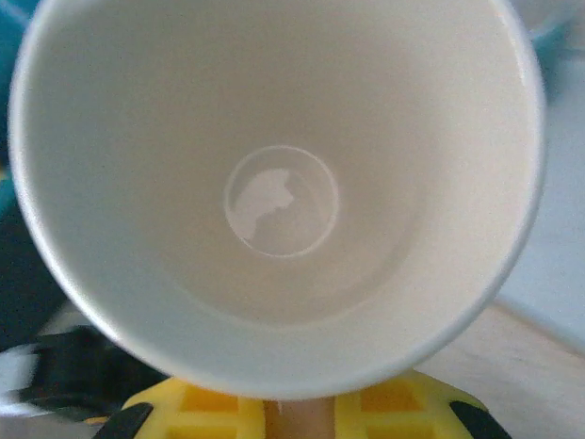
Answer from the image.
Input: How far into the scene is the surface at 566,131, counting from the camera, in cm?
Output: ~34.5 centimeters
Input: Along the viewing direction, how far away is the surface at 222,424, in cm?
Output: ~5.7 centimeters
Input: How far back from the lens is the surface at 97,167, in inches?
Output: ~2.8 inches
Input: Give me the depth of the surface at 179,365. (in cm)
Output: ~4.9 centimeters
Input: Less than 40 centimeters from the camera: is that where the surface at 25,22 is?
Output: No
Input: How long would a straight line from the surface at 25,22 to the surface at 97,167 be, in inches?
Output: ~23.0 inches
